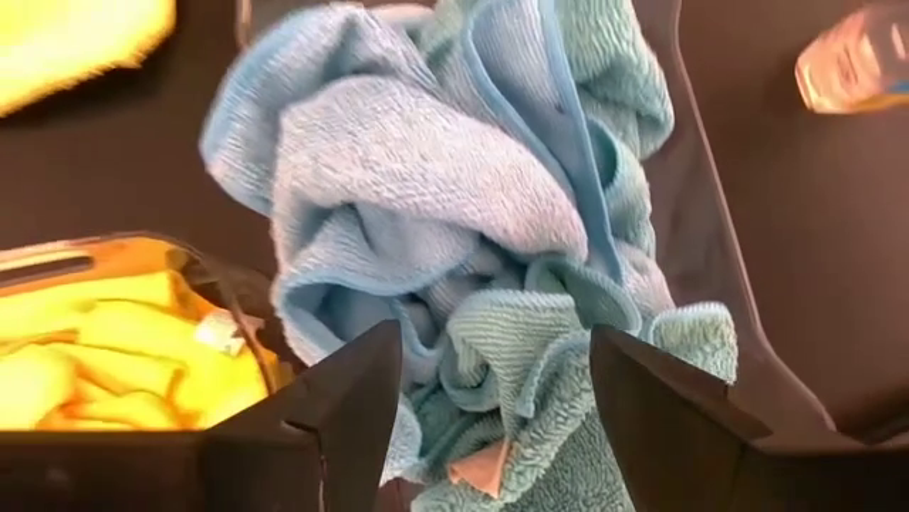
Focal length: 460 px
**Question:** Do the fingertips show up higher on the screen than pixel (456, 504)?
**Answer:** Yes.

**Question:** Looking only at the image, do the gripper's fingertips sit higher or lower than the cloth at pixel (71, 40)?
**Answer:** The gripper's fingertips are lower in the image.

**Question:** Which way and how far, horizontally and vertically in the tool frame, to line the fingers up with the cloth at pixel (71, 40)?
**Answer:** It's 20.2cm to the left and 7.8cm up.

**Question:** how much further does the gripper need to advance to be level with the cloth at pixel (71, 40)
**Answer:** The cloth at pixel (71, 40) is 15.3cm ahead.

